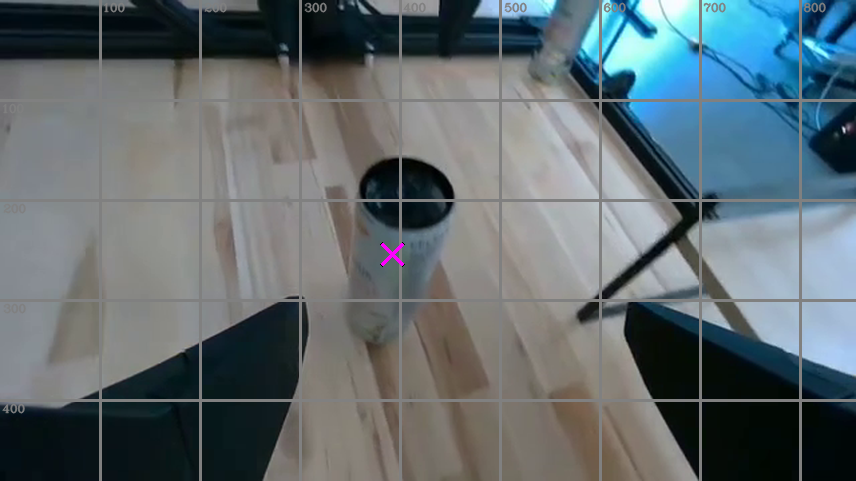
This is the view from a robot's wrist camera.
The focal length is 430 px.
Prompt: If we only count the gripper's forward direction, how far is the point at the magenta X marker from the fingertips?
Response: 13.4cm

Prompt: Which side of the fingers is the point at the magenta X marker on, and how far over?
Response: Left 3.6cm

